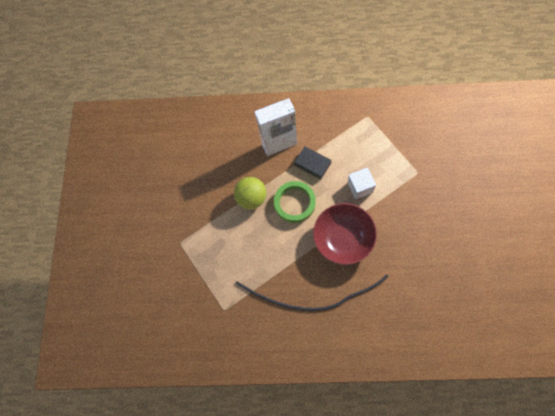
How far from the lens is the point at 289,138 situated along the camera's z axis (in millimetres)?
1157

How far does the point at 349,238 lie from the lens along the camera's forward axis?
1.106m

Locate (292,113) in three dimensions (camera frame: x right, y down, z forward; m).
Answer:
(0.035, -0.213, 1.055)

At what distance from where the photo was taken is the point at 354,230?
3.648ft

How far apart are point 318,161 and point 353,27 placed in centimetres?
152.3

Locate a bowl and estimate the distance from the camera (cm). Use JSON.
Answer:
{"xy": [345, 234], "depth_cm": 111.1}

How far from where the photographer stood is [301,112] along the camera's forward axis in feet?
4.044

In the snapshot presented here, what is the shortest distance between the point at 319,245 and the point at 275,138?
280 mm

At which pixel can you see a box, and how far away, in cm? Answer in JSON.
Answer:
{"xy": [277, 126], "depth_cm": 108.3}

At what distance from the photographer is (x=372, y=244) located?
1.065 metres

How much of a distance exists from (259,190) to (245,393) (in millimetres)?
1103

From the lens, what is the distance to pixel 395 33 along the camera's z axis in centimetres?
237.9

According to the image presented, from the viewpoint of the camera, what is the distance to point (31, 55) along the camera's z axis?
2491mm

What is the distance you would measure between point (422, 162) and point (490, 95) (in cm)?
27.0

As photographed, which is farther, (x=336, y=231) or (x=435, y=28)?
(x=435, y=28)

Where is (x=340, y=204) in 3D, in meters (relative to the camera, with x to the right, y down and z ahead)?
(0.147, -0.009, 1.092)

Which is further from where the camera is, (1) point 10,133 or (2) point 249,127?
(1) point 10,133

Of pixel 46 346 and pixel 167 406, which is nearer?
pixel 46 346

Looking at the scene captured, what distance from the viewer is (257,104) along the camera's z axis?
1250mm
